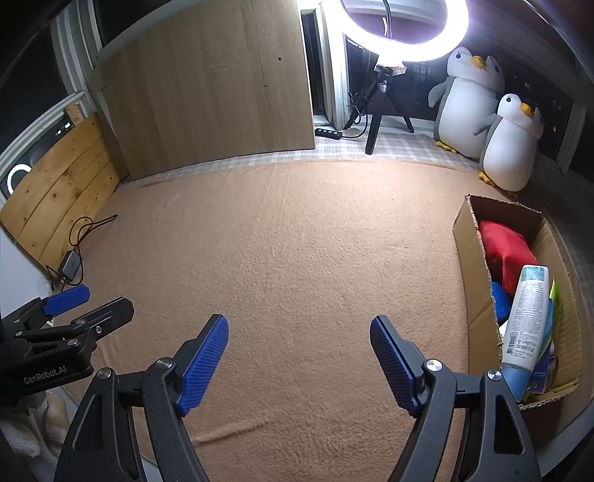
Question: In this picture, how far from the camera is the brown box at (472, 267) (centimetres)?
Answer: Approximately 21.1 cm.

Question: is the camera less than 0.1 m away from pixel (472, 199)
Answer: no

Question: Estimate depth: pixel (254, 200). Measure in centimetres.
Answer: 37.2 cm, roughly.

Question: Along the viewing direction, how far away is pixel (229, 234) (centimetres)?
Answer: Roughly 33.3 cm.

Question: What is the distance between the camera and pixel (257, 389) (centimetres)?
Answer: Somewhere near 20.4 cm.

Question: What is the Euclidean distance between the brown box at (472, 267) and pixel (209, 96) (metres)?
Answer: approx 0.557 m

